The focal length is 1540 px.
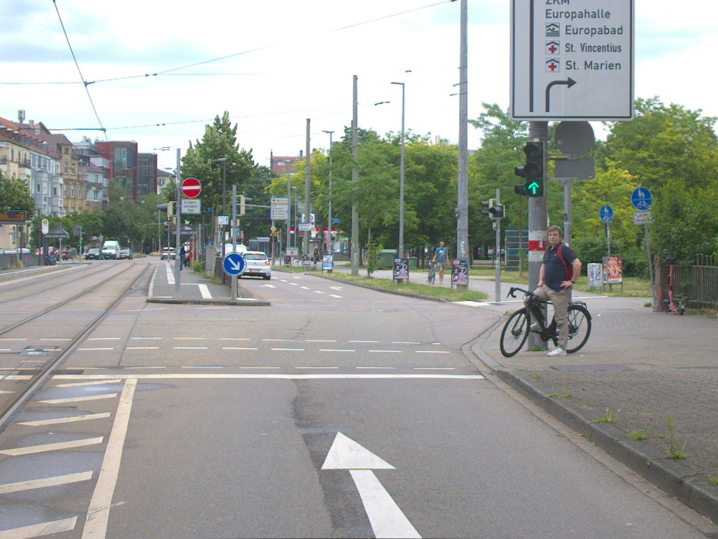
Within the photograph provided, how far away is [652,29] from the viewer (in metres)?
22.2

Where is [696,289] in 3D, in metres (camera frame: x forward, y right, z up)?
(33.25, 7.27, -0.43)

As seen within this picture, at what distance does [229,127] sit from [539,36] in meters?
38.2

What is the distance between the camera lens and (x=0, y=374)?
55.8ft

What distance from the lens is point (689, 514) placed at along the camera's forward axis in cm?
884

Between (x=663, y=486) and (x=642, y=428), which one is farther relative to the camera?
(x=642, y=428)

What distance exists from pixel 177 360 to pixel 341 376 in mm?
2824

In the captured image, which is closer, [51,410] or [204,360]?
[51,410]

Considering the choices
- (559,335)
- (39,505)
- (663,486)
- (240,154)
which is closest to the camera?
(39,505)

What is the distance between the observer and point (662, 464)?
390 inches

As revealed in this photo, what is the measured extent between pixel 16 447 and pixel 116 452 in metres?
0.77

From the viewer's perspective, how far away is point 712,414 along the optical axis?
12.3 metres

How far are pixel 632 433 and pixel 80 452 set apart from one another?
4044 mm

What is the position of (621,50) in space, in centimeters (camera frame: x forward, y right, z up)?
(2233, 380, 315)

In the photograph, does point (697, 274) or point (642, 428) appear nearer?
point (642, 428)

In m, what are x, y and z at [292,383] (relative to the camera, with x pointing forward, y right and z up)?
(16.13, -0.70, -1.19)

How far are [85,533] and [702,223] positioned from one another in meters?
26.1

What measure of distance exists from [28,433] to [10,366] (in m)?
6.38

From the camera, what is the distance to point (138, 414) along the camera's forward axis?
13.2m

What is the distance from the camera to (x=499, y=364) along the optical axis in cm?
1921

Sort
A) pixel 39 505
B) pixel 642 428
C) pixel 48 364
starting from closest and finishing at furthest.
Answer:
pixel 39 505, pixel 642 428, pixel 48 364

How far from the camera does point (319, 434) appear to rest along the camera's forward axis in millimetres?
11941

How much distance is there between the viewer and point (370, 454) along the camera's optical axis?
11.0 meters
